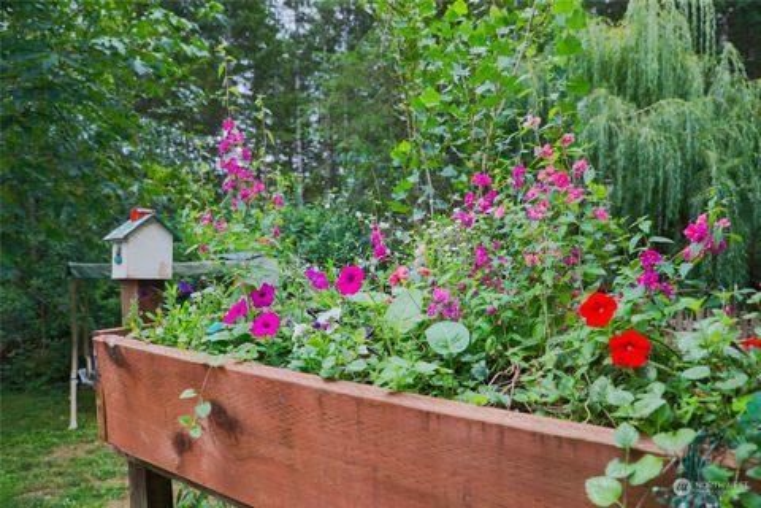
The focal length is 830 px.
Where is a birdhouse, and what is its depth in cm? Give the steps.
Location: (141, 248)
Edges: (135, 278), (149, 210)
Size in pixels = sqrt((149 - 135)^2 + (278 - 210)^2) = 69 px
Physical size: about 17.6 cm
Depth = focal length * physical size / size in pixels = 830 * 17.6 / 69 = 211.7 cm
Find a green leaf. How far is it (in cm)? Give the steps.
Location: (674, 440)
Edges: (655, 443), (696, 434)
Size in pixels = sqrt((696 - 655)^2 + (443 - 434)^2) = 42 px
Physical size: about 5.7 cm
Depth = focal length * physical size / size in pixels = 830 * 5.7 / 42 = 112.6 cm
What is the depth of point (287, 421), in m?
1.41
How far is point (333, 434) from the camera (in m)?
1.35
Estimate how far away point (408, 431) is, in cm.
128.1
